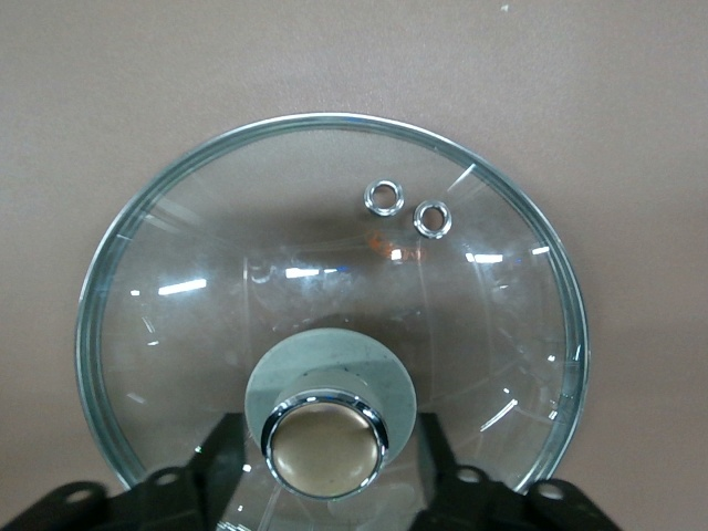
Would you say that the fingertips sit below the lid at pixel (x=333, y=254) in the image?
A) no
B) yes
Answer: B
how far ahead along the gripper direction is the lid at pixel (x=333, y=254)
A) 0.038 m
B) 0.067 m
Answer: A
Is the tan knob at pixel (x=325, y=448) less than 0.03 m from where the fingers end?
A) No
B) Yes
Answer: B
